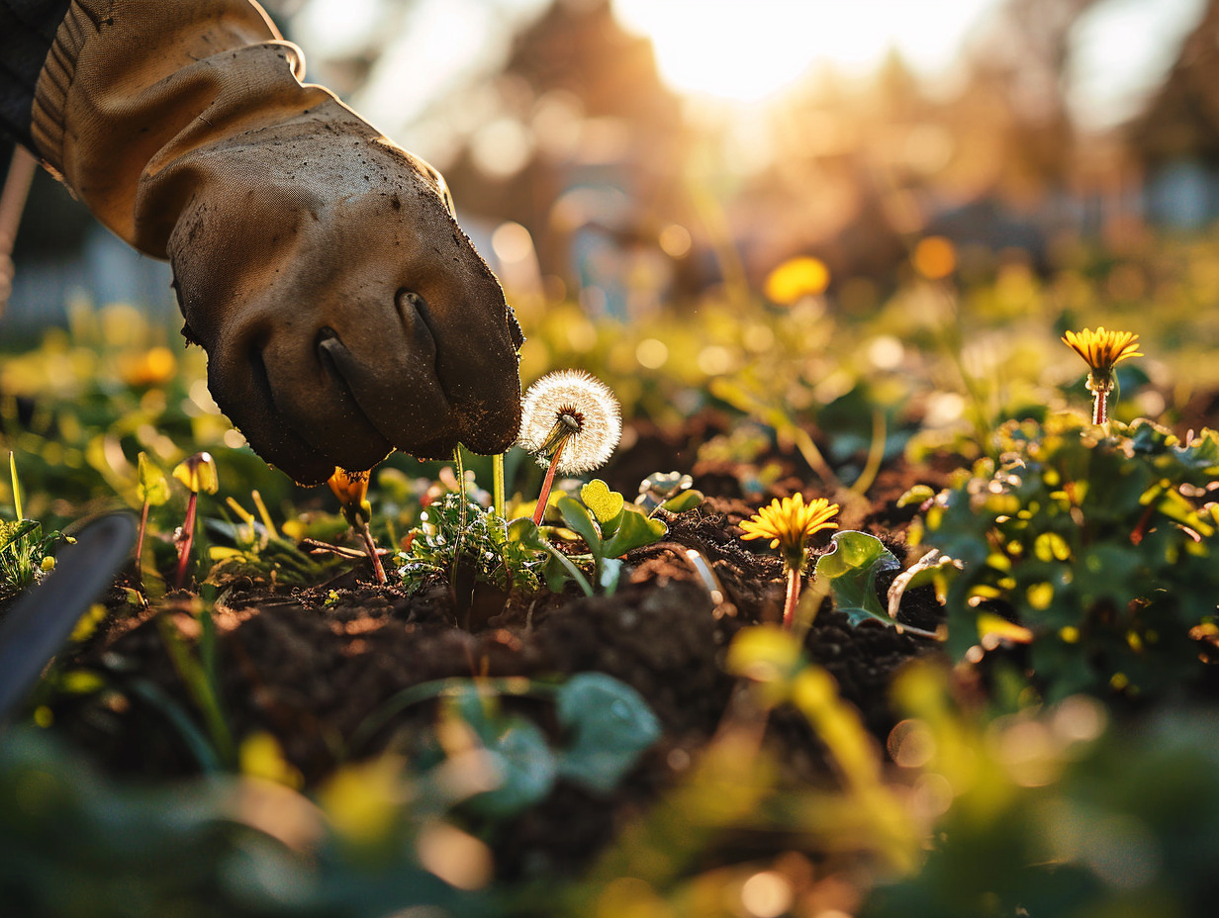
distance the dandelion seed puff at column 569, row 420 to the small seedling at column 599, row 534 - 4.9 cm
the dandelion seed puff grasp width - 3.8 cm
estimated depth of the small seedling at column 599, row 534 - 33.9 cm
